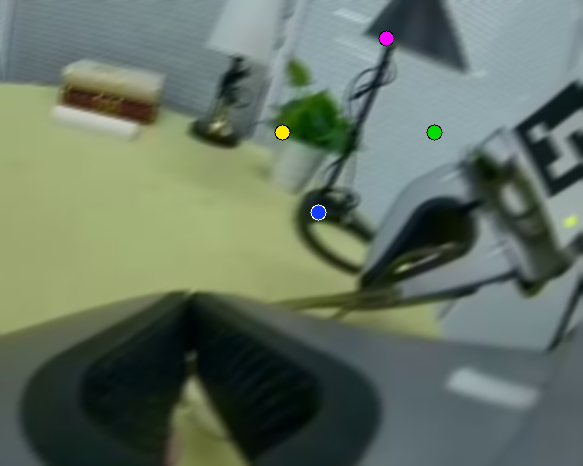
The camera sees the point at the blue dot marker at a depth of 50.0cm.
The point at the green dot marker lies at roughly 100.3cm from the camera.
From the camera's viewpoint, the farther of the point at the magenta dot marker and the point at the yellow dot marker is the point at the yellow dot marker.
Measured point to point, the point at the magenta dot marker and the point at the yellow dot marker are 25.9cm apart.
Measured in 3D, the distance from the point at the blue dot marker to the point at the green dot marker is 74.0cm.
